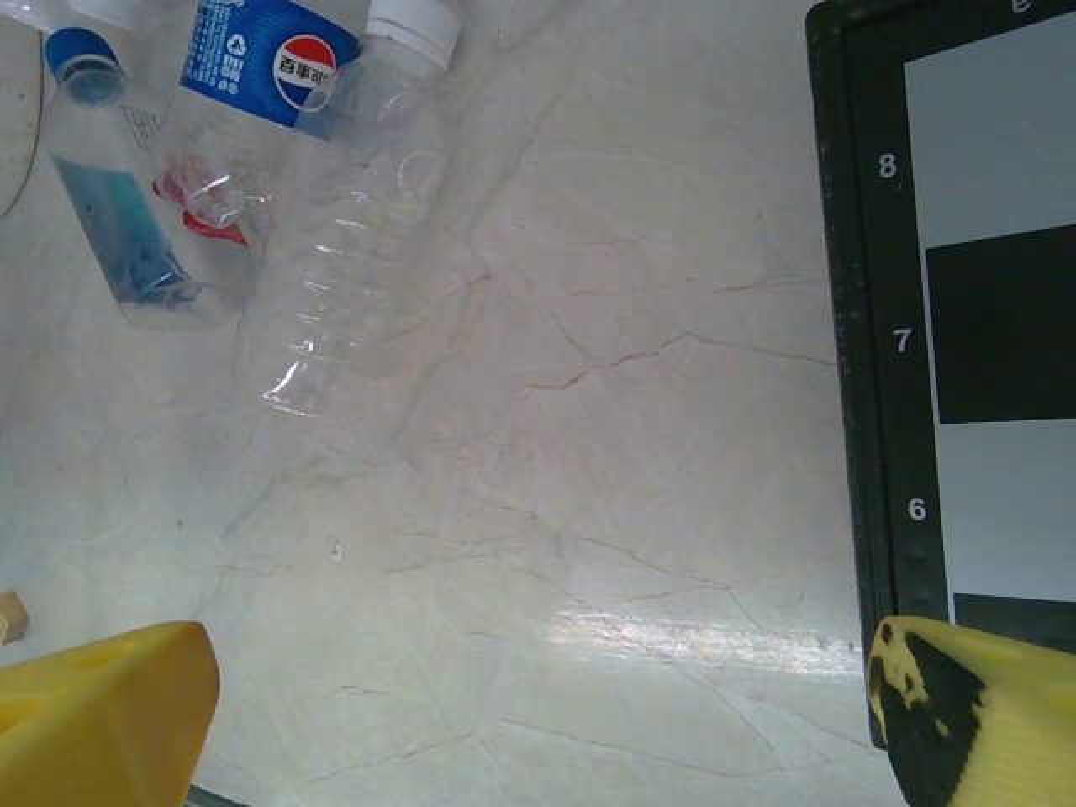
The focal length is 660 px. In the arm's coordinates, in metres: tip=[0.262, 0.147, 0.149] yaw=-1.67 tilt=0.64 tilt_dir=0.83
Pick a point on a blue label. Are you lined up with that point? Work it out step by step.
Blue label: pixel (259, 54)
Spot straight below the gripper: (760, 477)
Error right in the picture ~ -0.165 m
Error up in the picture ~ 0.149 m
Picture right, in the arm's axes = (cos(yaw), sin(yaw)) = (cos(-1.67), sin(-1.67)) = (-0.099, -0.995)
Picture up, in the arm's axes = (-sin(yaw), cos(yaw)) = (0.995, -0.099)
Move = error right * picture right + error up * picture up = -0.165 * (-0.099, -0.995) + 0.149 * (0.995, -0.099) = (0.165, 0.149) m
New position = tip + move = (0.262, 0.147) + (0.165, 0.149) = (0.427, 0.296) m
Length of the move = sqrt(0.165**2 + 0.149**2) = 0.222 m
Lined up (within 0.02 m)? 0.222 >= 0.02, so no
